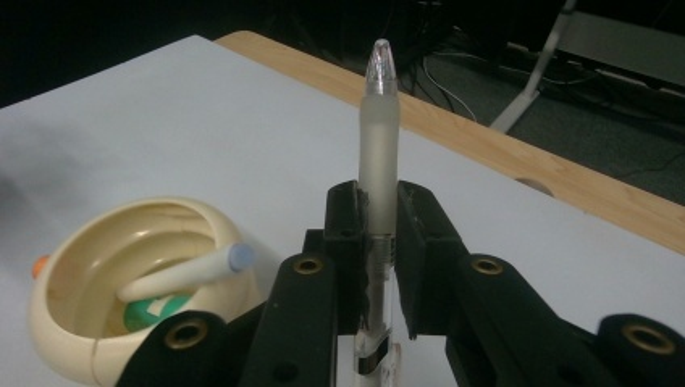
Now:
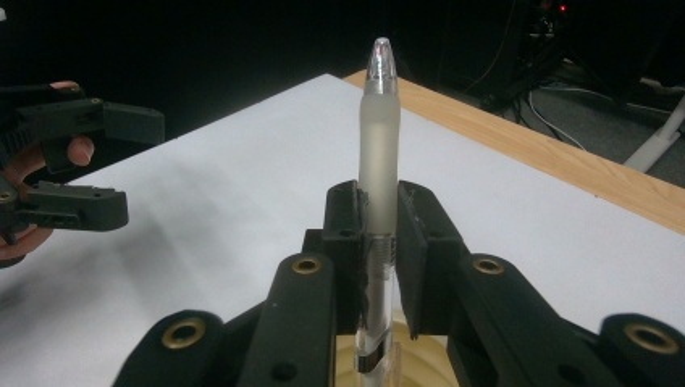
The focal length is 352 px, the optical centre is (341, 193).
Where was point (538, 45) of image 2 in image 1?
[428, 13]
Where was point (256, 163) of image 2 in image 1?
[117, 119]
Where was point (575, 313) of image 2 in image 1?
hidden
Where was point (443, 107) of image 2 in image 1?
[304, 64]
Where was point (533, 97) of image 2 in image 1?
[428, 62]
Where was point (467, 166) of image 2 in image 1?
[310, 112]
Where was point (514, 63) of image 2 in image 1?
[406, 29]
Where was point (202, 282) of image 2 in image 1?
[57, 221]
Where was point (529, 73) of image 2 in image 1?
[421, 39]
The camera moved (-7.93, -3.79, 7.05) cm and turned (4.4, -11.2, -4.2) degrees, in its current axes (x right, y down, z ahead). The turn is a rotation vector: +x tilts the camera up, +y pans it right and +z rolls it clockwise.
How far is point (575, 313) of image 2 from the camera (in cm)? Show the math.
In image 1: hidden, so can't triangulate
Estimated depth ~ 24.4 cm
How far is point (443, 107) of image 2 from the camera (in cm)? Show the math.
In image 1: (304, 64)
Lens distortion: small
With the camera's turn undone = (304, 64) rotated by (-4.4, 11.2, 4.2) degrees = (381, 94)
Parallax in x = 381 - 443 = -62 px
Pixels from centre = 381 - 341 = 40 px
Depth = (focal length * move right - pixels from centre * move ahead) / parallax = (352 * (-7.93) - 40 * 7.05) / (-62) = (-2791.36 - 282) / (-62) = -3073.36 / (-62) = 49.6 cm
